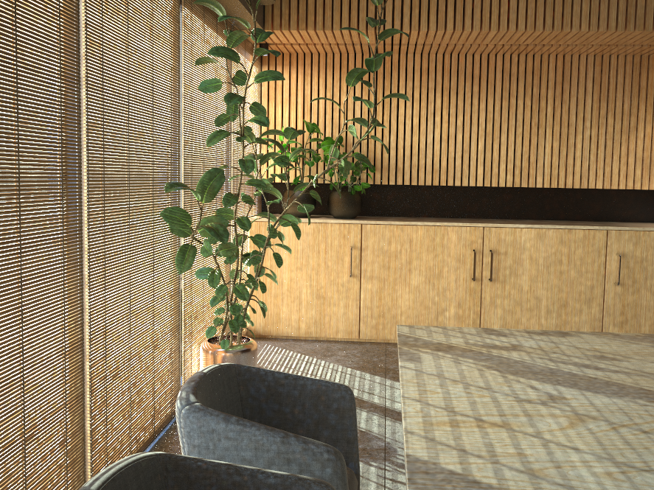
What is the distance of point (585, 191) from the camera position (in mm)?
7241

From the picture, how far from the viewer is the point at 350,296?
22.3 ft

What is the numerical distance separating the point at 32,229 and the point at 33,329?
411 millimetres

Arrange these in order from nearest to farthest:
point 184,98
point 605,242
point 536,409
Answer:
point 536,409 → point 184,98 → point 605,242

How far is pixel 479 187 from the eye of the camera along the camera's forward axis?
289 inches

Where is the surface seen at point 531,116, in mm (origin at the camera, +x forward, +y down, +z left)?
(7035, -1392, -2224)

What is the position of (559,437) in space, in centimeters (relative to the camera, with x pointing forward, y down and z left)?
(200, 59, -71)

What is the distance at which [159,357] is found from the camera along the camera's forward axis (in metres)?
4.23

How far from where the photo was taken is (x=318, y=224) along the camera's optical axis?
6.74 metres

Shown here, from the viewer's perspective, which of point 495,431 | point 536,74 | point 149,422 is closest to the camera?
point 495,431

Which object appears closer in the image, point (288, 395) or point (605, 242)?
point (288, 395)

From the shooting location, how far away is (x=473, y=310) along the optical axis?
6.69 metres

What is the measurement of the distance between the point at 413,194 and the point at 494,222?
1031 mm

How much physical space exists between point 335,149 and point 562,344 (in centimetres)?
231

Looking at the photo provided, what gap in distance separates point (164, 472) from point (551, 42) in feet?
19.0

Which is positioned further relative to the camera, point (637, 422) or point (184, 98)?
point (184, 98)

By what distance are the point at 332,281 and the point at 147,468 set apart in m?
5.01

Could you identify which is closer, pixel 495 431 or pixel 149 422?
pixel 495 431

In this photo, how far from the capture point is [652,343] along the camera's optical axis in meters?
3.19

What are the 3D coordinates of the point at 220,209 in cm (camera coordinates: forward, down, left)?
(555, -30, 90)

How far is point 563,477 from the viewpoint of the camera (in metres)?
1.74

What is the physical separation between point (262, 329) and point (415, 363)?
14.0 ft

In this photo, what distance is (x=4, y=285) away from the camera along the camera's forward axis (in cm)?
249
